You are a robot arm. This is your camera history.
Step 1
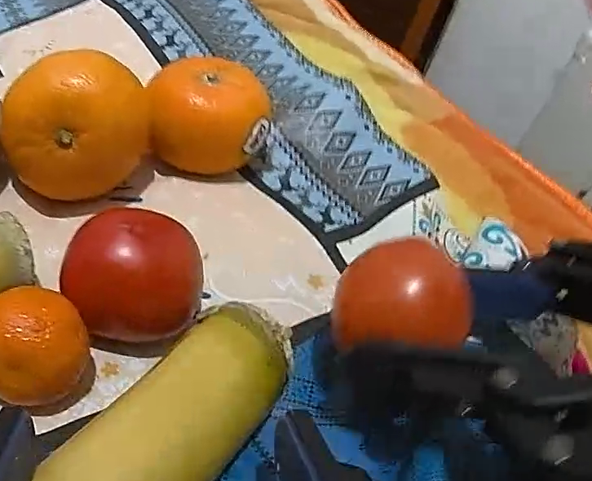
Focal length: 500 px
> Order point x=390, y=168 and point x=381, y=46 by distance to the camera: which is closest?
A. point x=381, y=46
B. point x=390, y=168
B
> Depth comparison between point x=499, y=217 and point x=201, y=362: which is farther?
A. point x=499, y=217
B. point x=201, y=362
A
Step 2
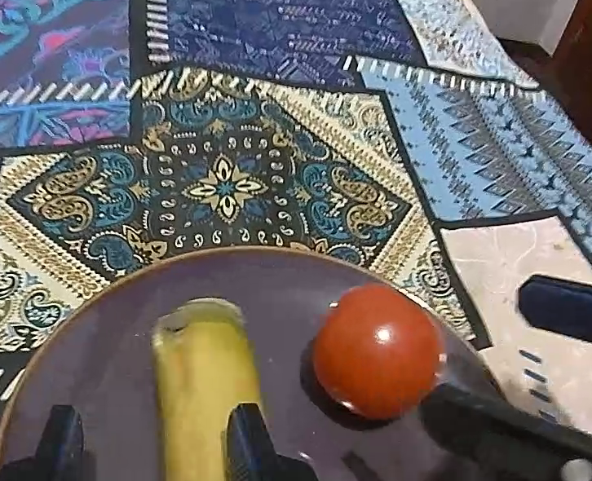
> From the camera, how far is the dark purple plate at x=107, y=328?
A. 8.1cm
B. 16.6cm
B
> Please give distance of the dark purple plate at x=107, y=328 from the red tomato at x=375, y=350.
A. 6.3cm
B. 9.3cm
B
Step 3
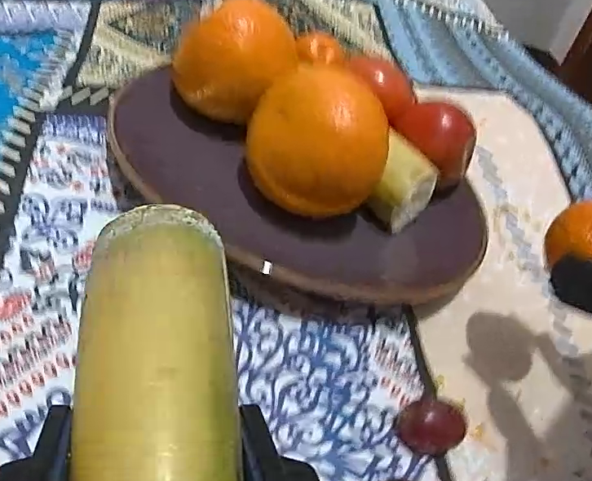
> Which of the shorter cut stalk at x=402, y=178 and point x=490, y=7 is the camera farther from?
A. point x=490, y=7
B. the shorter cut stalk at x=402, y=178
A
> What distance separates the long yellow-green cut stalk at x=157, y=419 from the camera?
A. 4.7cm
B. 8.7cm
B
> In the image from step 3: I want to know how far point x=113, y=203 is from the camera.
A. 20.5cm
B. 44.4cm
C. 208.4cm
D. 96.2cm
A
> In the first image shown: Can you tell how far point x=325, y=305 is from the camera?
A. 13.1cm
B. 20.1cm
B
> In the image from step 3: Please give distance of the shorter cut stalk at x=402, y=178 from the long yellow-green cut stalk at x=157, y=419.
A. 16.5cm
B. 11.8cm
A
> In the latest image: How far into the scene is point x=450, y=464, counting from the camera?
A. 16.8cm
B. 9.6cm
A
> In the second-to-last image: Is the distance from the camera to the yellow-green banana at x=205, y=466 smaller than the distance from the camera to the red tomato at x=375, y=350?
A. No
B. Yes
B
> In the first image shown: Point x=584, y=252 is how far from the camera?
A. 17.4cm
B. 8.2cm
A
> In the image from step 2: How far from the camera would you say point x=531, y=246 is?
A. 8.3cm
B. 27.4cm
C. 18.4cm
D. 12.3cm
B
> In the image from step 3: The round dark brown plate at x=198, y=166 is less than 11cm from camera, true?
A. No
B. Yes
A
